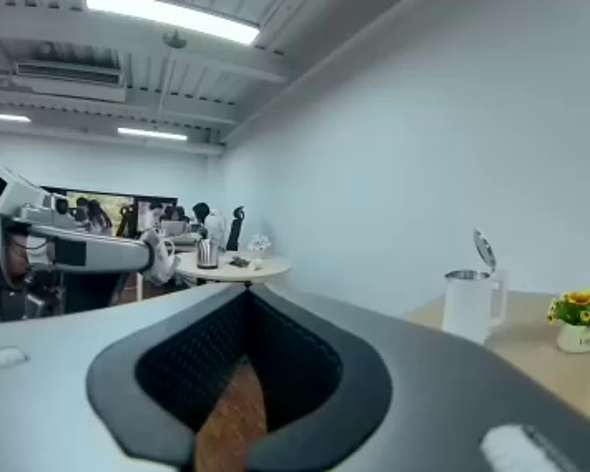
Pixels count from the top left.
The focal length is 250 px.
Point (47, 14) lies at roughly one hundred eleven centimetres from the camera.
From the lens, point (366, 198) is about two hundred eight centimetres away.
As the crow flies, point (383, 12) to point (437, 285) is two hundred five centimetres.
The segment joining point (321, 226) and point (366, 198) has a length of sixty-three centimetres.
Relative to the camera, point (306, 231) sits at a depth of two hundred eighty centimetres.
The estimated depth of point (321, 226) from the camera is two hundred fifty-eight centimetres.
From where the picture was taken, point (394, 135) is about one hundred seventy-six centimetres away.
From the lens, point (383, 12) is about one hundred forty-nine centimetres away.
